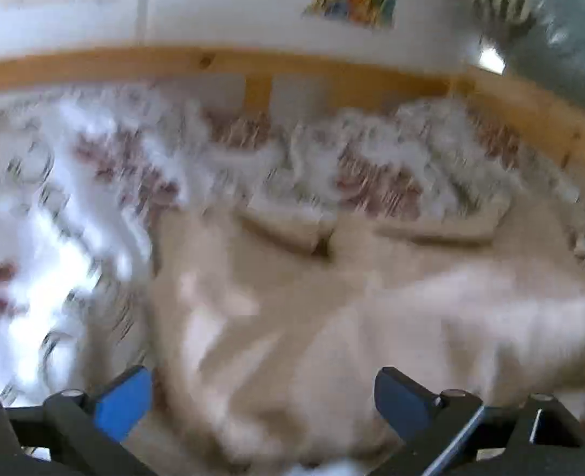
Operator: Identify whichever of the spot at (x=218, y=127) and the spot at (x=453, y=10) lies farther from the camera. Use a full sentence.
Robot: Of the spot at (x=218, y=127) and the spot at (x=453, y=10), the more distant from the viewpoint is the spot at (x=453, y=10).
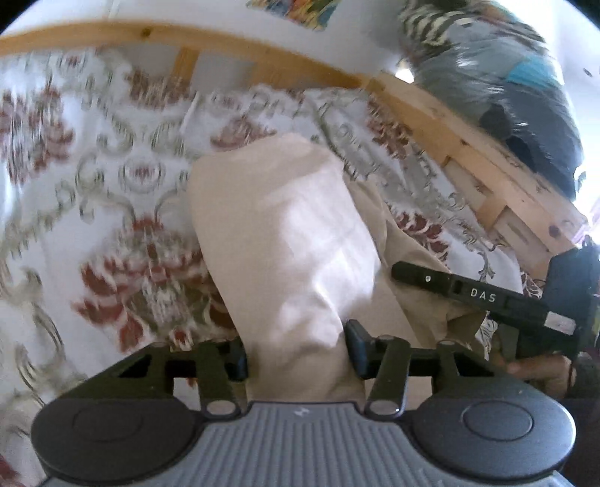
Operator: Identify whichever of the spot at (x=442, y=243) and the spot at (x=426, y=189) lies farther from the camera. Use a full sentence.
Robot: Of the spot at (x=442, y=243) and the spot at (x=426, y=189), the more distant from the viewpoint is the spot at (x=426, y=189).
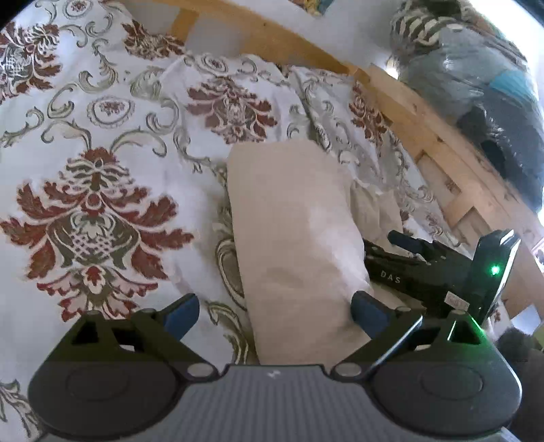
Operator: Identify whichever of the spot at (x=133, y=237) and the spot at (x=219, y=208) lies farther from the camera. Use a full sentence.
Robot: Of the spot at (x=133, y=237) and the spot at (x=219, y=208), the more distant from the viewpoint is the spot at (x=219, y=208).
